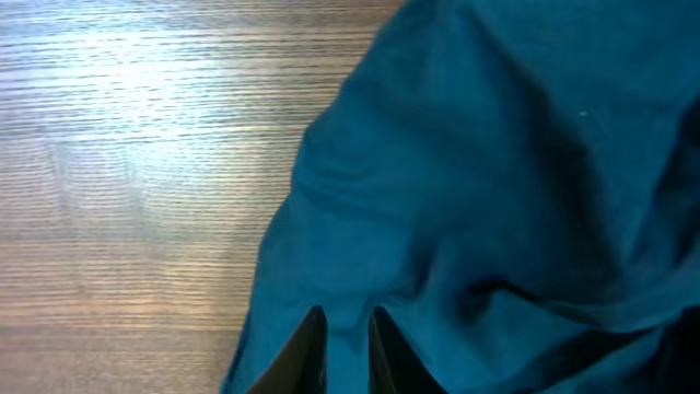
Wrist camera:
Query: Lateral offset, tool tip to the blue fabric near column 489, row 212?
Options: left by 2.8 inches | right by 2.8 inches
Result: right by 2.8 inches
Query: Along the gripper's pointing direction, how far is the fingertip plane from the blue fabric?
Options: 3.4 inches | 1.6 inches
Result: 3.4 inches
